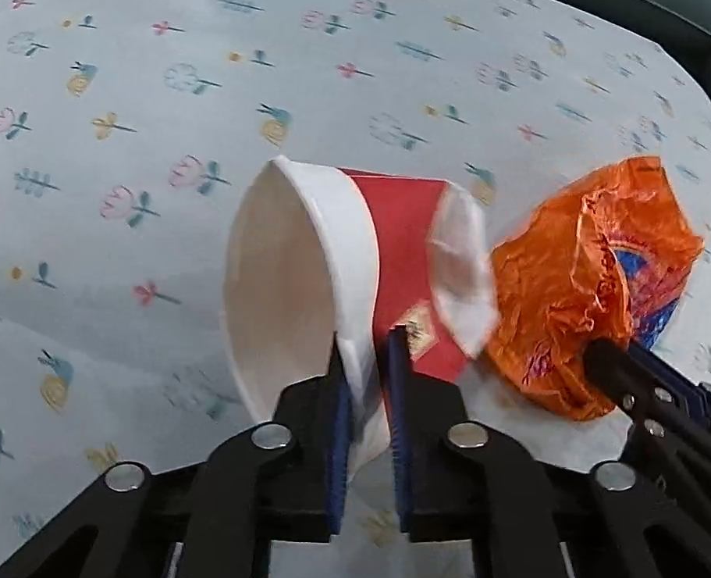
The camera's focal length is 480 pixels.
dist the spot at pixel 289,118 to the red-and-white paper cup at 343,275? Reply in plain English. Around 118 mm.
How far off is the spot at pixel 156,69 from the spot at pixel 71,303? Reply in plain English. They're about 114 mm apart.
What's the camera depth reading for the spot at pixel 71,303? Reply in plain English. Roughly 156 mm.
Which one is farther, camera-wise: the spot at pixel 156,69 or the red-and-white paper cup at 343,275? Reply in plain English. Probably the spot at pixel 156,69.
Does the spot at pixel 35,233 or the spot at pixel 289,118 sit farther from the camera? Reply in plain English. The spot at pixel 289,118 is the farther one.
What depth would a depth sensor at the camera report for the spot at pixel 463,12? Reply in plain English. The depth is 250 mm.
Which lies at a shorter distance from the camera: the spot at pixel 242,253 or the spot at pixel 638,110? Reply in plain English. It's the spot at pixel 242,253.
